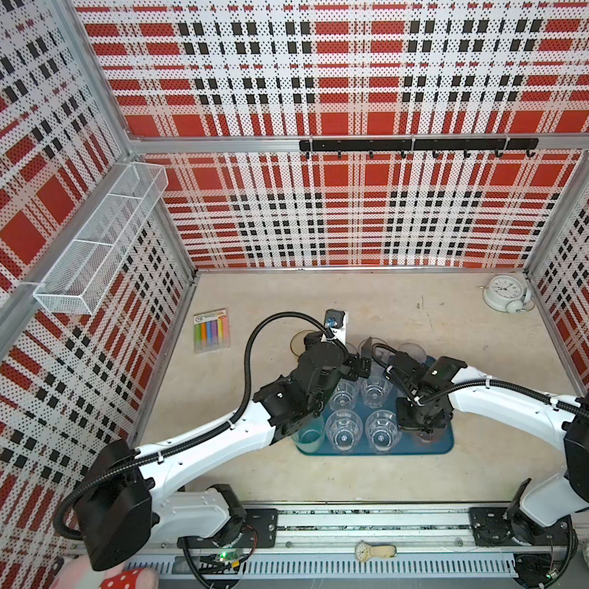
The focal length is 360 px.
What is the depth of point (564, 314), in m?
1.094
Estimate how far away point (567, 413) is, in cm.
46.4
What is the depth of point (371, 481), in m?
0.810
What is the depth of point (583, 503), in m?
0.509
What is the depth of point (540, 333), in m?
1.067
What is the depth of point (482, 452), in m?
0.841
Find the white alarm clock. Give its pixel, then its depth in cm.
(504, 292), 111.3 cm
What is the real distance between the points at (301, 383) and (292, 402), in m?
0.037
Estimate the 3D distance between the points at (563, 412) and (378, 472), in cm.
48.4
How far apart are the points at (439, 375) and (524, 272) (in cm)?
83.0
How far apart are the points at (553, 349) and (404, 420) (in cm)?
57.5
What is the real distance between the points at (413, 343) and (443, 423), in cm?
23.1
